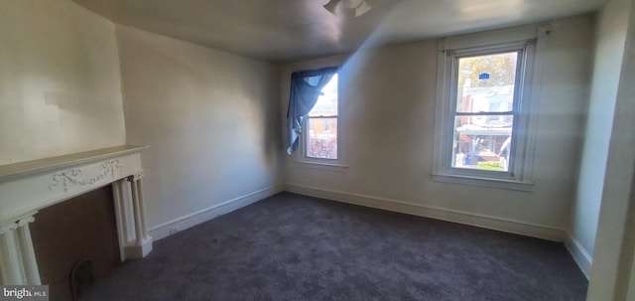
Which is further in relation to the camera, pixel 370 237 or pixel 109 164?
pixel 370 237

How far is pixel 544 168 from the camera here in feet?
8.82

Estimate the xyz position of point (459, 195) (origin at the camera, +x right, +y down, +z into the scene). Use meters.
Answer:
(1.73, 0.54, 3.17)

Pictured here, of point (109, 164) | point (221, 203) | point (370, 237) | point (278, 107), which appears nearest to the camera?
point (109, 164)

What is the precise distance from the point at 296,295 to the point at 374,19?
245 cm

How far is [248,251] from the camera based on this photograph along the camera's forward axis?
259 cm

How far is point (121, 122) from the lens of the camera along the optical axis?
2.49 metres

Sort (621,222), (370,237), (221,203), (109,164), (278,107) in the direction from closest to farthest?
(621,222), (109,164), (370,237), (221,203), (278,107)

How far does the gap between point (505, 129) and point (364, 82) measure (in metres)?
1.75

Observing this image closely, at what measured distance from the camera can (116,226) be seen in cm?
239

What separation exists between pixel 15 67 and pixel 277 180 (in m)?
3.28

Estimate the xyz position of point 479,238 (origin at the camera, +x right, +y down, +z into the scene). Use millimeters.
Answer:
(1730, 942, 2785)

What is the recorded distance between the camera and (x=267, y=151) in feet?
14.0

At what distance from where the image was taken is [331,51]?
3564 millimetres

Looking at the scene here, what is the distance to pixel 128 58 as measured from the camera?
252 centimetres

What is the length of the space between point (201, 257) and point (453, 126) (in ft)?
10.2

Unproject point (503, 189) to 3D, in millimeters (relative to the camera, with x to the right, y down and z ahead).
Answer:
(2077, 432, 2916)

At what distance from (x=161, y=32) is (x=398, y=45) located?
2702 mm

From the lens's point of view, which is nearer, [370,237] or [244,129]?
[370,237]

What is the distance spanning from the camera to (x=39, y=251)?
1727 mm

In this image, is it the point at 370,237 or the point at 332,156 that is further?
the point at 332,156

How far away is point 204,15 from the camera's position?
224cm

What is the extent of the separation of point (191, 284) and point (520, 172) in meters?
3.38
